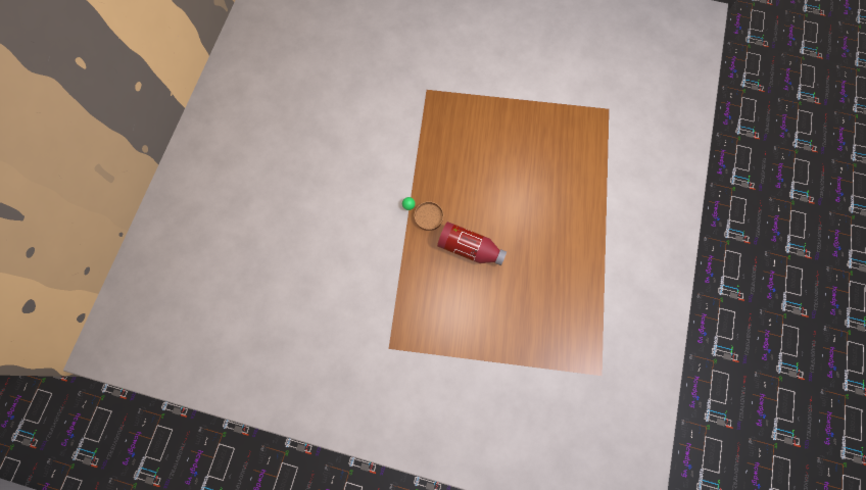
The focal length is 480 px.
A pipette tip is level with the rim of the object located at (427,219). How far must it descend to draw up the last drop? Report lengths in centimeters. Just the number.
1.1
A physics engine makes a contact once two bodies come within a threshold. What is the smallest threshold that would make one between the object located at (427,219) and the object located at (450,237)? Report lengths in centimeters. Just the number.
1.3
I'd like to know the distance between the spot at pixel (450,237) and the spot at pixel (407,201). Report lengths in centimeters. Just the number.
12.3
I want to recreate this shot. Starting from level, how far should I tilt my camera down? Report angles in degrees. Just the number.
74
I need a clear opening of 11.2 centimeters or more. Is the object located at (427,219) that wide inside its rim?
No.
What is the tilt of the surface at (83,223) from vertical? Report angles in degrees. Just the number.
0
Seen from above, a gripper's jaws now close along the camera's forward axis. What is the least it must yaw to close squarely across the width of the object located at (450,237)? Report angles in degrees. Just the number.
23
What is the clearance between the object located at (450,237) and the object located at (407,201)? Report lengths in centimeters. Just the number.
7.8
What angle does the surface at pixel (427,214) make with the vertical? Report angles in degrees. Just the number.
90
